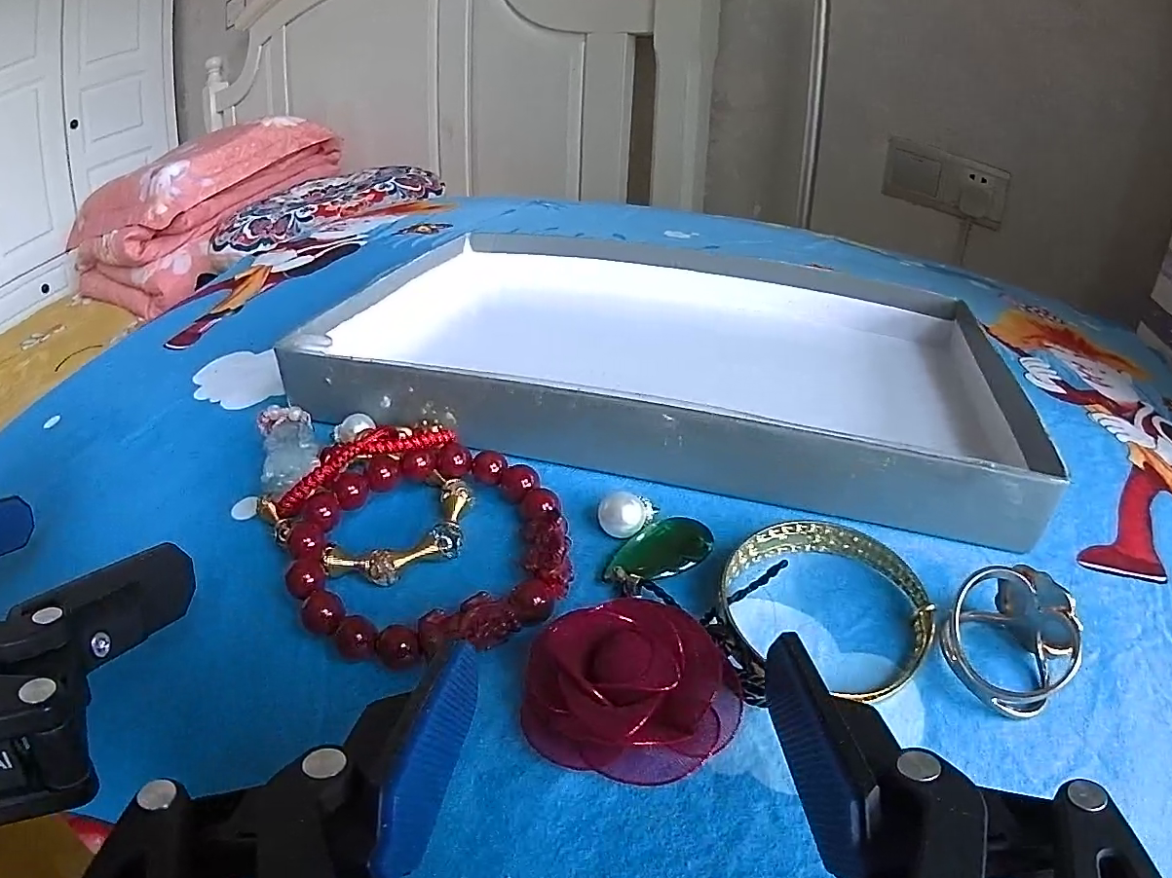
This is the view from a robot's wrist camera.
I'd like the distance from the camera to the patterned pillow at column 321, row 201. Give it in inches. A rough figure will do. 27 in.
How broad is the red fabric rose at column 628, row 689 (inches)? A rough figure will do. 2 in.
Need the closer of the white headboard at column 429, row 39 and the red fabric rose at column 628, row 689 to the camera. The red fabric rose.
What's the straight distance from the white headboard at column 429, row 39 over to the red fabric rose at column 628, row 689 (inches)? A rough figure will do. 48 in.
